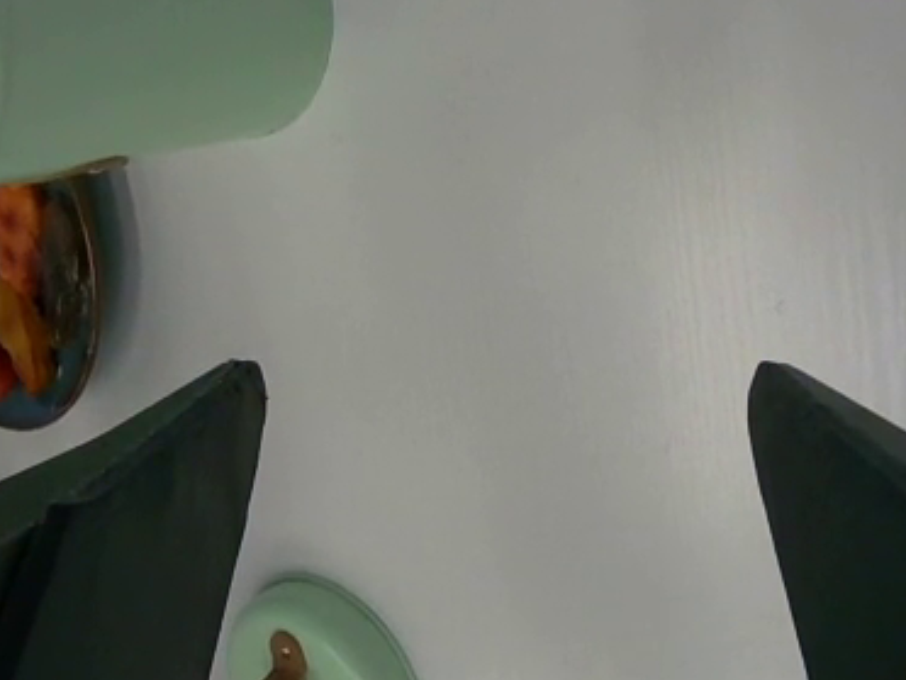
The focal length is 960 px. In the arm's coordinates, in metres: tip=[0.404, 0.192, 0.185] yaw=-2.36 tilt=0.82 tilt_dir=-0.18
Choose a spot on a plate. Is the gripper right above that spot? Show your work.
Plate: pixel (74, 262)
Going straight down, the gripper lands at: (805, 214)
Offset right in the picture ≈ -0.332 m
Offset up in the picture ≈ -0.047 m
Picture right, in the arm's axes = (cos(yaw), sin(yaw)) = (cos(-2.36), sin(-2.36)) = (-0.710, -0.704)
Picture up, in the arm's axes = (-sin(yaw), cos(yaw)) = (0.704, -0.710)
Move = offset right × picture right + offset up × picture up = -0.332 × (-0.710, -0.704) + (-0.047) × (0.704, -0.710) = (0.203, 0.267) m
New position = tip + move = (0.404, 0.192) + (0.203, 0.267) = (0.607, 0.459) m
Distance to move = √(0.203² + 0.267²) = 0.335 m
Lined up (within 0.02 m)? 0.335 ≥ 0.02, so no
